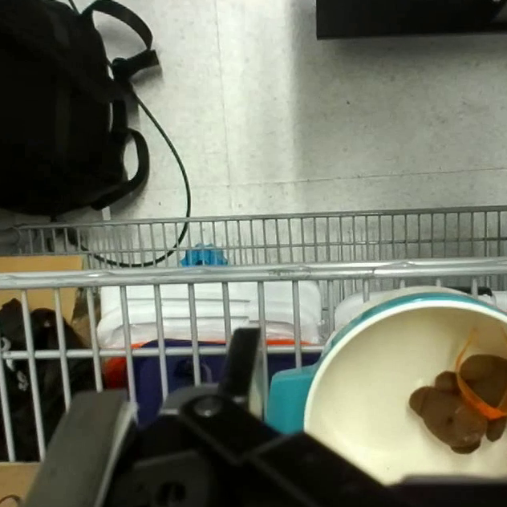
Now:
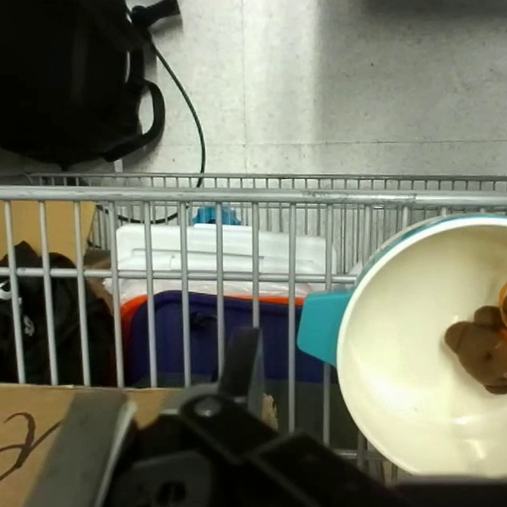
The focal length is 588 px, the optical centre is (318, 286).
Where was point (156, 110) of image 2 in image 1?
[140, 156]
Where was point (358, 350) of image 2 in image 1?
[328, 417]
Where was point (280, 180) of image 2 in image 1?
[264, 221]
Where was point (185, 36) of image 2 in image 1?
[166, 84]
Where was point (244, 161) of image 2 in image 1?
[228, 201]
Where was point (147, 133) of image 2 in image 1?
[132, 180]
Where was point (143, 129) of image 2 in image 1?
[129, 176]
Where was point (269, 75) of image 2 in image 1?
[248, 117]
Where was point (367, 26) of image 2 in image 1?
[341, 67]
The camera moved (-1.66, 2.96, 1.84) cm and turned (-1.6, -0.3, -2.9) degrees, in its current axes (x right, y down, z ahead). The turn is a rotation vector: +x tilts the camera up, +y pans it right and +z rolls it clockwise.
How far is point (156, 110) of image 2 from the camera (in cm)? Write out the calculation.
Same point in image 1: (140, 156)
Lens distortion: small
With the camera's turn undone = (140, 156) rotated by (1.6, 0.3, 2.9) degrees = (149, 130)
Shift in y = 130 − 110 = 20 px
Pixels from centre = 130 − 286 = -156 px
Depth = (focal length × move down − pixels from centre × move ahead) / shift = (588 × 2.96 − (-156) × 1.84) / 20 = (1740.48 − (-287.04)) / 20 = 2027.52 / 20 = 101.4 cm
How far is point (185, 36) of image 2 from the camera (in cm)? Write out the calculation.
Same point in image 1: (166, 84)
Lens distortion: small
With the camera's turn undone = (166, 84) rotated by (1.6, 0.3, 2.9) degrees = (179, 58)
Shift in y = 58 − 36 = 22 px
Pixels from centre = 58 − 286 = -228 px
Depth = (focal length × move down − pixels from centre × move ahead) / shift = (588 × 2.96 − (-228) × 1.84) / 22 = (1740.48 − (-419.52)) / 22 = 2160 / 22 = 98.2 cm
